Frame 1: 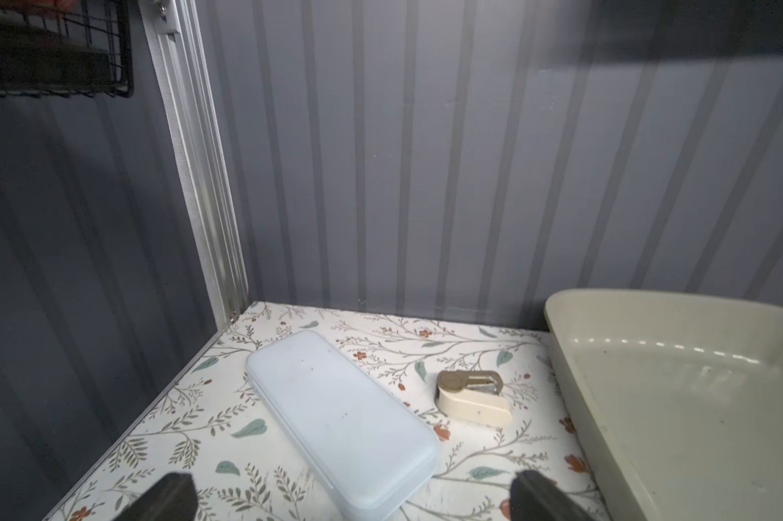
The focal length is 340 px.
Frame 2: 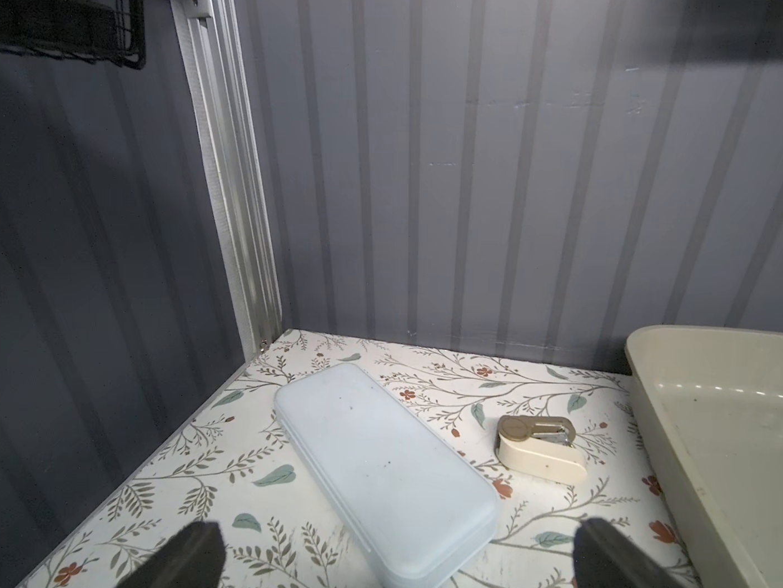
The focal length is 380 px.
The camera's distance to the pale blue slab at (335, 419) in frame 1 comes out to 28.2 centimeters.
